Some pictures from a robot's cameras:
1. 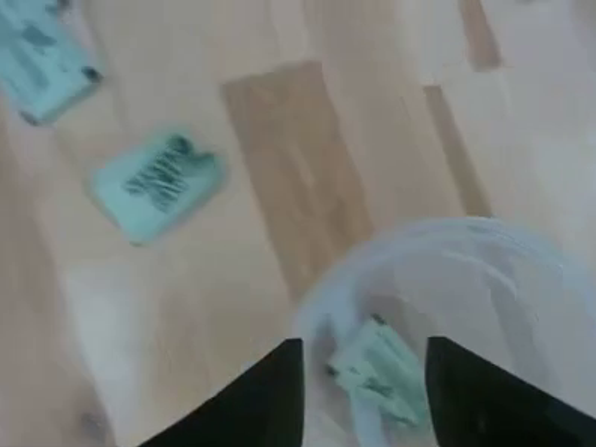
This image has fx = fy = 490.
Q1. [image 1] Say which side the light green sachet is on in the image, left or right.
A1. Left.

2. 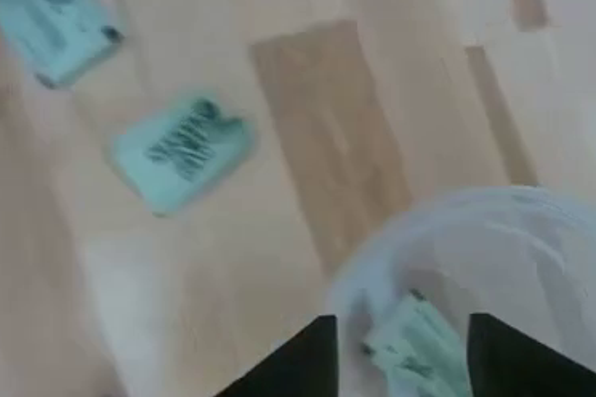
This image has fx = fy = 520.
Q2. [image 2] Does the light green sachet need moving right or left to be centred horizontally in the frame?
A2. Right.

